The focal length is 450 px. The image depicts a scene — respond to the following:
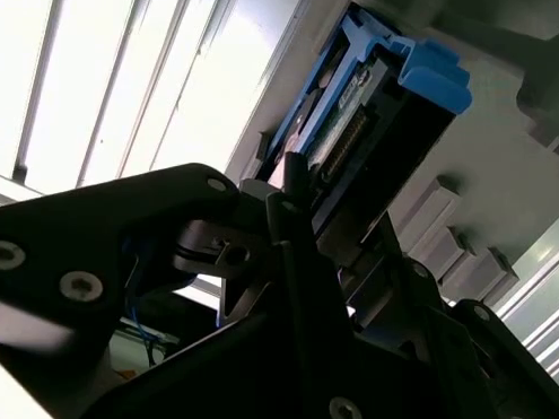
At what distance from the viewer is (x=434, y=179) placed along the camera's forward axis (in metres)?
0.28

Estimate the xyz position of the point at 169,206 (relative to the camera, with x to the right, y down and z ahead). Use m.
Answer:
(-0.024, -0.001, 0.099)

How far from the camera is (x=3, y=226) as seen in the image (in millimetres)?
75

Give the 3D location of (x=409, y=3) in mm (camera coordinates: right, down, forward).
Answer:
(68, -107, 235)

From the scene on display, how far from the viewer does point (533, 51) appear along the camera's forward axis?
0.434 ft

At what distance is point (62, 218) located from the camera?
8.2 cm

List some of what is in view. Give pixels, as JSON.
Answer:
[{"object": "disk", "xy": [384, 111]}]

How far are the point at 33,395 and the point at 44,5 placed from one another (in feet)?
0.82

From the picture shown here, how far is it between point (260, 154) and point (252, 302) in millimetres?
178

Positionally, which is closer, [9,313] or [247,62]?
[9,313]

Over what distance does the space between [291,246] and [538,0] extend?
0.721 feet

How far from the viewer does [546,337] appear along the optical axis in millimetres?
345

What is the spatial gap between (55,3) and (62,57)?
0.03m

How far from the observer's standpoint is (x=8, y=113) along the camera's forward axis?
282mm

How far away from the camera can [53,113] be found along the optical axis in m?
0.28

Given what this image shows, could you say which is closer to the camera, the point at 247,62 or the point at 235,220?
the point at 235,220

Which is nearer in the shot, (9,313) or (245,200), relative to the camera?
(9,313)

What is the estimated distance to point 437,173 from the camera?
27.6 cm
